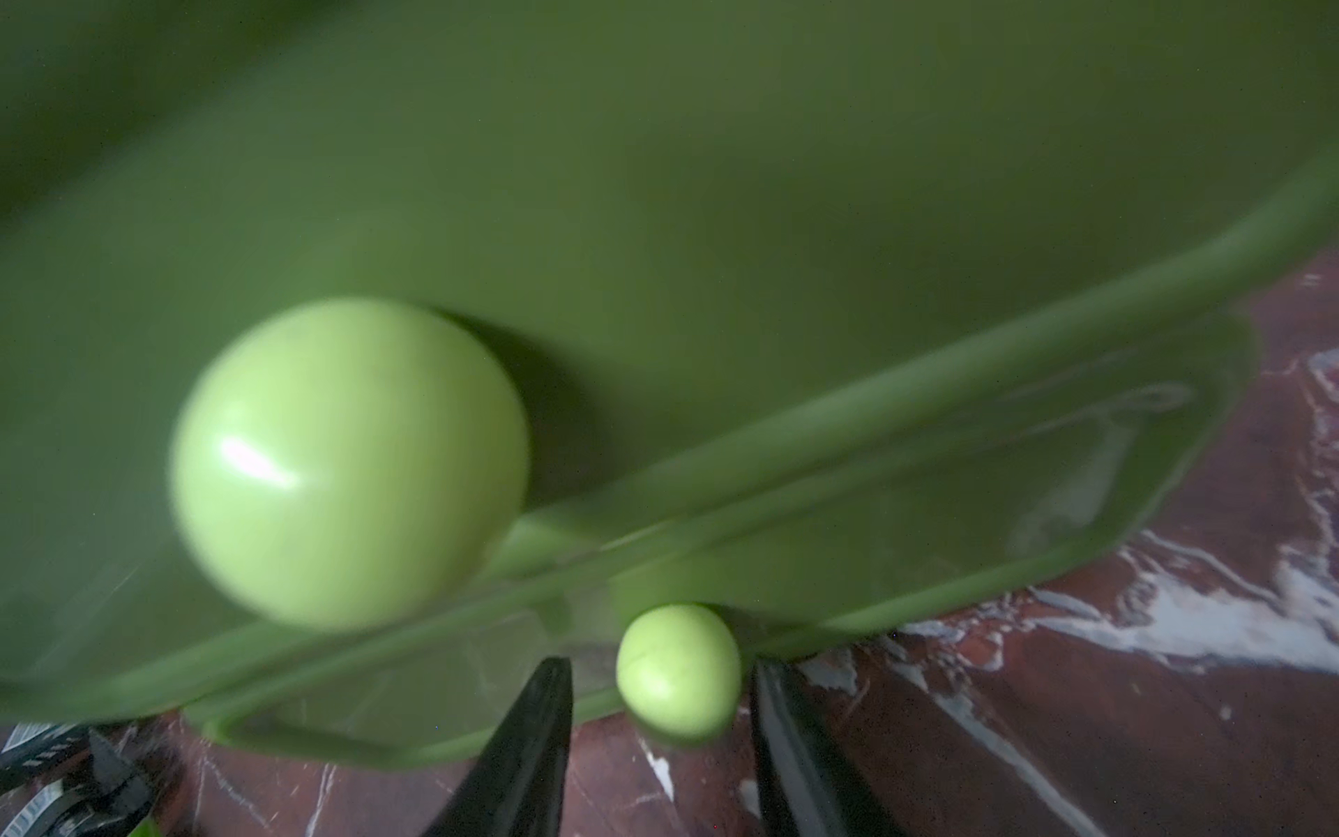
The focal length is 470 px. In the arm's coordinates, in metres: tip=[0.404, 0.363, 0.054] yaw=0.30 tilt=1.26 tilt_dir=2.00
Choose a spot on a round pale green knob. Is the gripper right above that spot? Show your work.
Round pale green knob: at (681, 667)
Going straight down, the gripper lands at: (661, 681)
Gap right in the picture ≈ 0.008 m
Gap up in the picture ≈ -0.002 m
Picture right, in the arm's axes = (cos(yaw), sin(yaw)) = (cos(0.30), sin(0.30)) = (0.955, 0.296)
Picture up, in the arm's axes = (-sin(yaw), cos(yaw)) = (-0.296, 0.955)
Move = gap right × picture right + gap up × picture up = 0.008 × (0.955, 0.296) + (-0.002) × (-0.296, 0.955) = (0.008, 0.000) m
New position = tip + move = (0.404, 0.363) + (0.008, 0.000) = (0.412, 0.363) m
Length of the move = √(0.008² + 0.000²) = 0.008 m
Lined up (within 0.02 m)? 0.008 < 0.02, so yes
